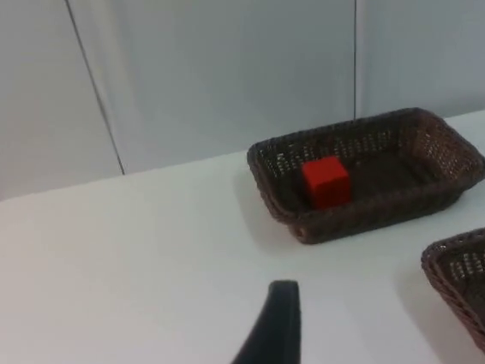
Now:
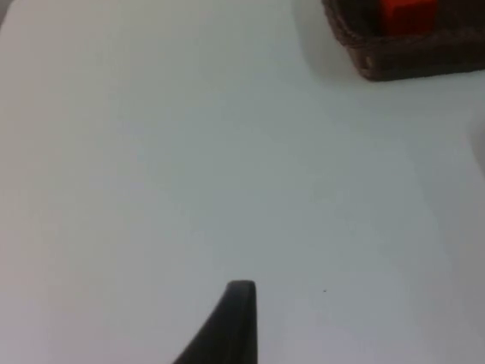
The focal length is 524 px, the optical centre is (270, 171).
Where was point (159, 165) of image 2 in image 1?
[130, 350]
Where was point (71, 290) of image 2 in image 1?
out of view
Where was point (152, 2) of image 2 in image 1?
[112, 198]
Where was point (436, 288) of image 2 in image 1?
out of view
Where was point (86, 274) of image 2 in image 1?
out of view
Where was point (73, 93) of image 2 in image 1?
[45, 292]
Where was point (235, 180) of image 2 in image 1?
[199, 354]
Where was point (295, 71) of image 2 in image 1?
[243, 244]
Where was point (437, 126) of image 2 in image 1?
[368, 278]
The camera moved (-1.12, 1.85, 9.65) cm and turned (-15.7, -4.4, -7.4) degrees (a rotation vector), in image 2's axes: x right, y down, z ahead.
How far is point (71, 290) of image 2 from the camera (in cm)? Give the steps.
Match in image 1: out of view, so can't triangulate
Estimated depth: about 43.9 cm
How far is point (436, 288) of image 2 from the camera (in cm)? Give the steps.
Match in image 1: out of view, so can't triangulate
Estimated depth: about 42.6 cm
